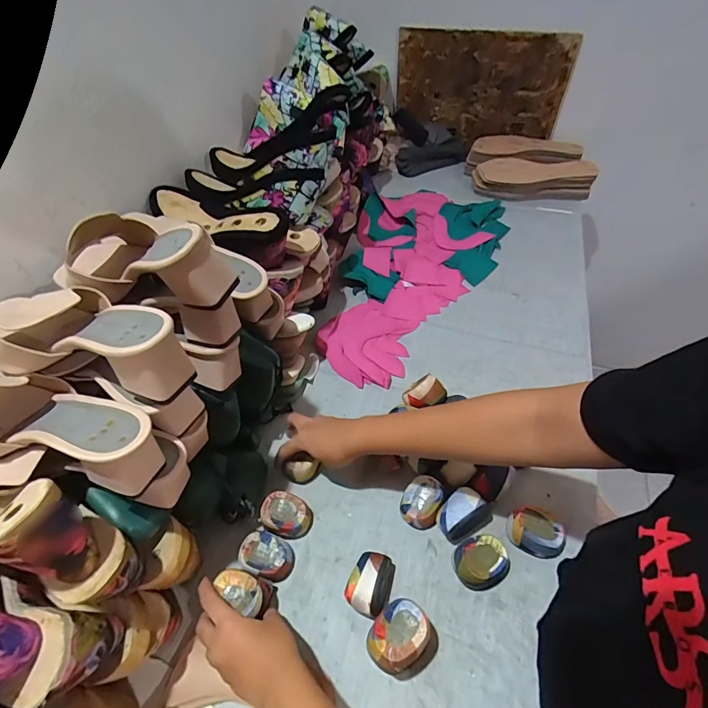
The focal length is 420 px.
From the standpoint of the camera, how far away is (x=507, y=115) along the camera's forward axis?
0.91 m

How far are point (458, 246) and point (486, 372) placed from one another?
28.7 centimetres

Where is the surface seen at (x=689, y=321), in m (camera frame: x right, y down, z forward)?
(1.047, -0.102, 1.299)

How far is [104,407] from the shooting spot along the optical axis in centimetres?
35.5

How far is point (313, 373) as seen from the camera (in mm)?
677

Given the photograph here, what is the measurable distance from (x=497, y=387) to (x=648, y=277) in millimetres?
876

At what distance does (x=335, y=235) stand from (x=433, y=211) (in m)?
0.24

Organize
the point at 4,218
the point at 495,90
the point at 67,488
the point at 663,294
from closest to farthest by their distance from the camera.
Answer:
the point at 67,488 → the point at 4,218 → the point at 495,90 → the point at 663,294

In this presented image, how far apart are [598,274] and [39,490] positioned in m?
1.35

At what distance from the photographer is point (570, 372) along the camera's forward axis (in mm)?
649

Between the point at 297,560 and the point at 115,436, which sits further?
the point at 297,560

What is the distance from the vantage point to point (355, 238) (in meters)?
0.88

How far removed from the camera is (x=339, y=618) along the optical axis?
478 mm

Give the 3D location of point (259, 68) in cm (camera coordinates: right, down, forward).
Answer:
(-16.9, -50.8, 74.1)

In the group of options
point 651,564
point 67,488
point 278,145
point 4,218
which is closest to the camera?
point 651,564

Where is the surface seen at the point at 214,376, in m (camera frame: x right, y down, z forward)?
(-0.158, 0.026, 0.472)

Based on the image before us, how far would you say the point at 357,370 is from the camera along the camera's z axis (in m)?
0.67

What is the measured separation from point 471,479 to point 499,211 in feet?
1.95

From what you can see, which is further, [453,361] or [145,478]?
[453,361]

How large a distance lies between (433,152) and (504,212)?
243mm

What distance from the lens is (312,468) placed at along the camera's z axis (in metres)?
0.56

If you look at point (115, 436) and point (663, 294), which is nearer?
point (115, 436)

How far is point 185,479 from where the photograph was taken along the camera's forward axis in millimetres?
433
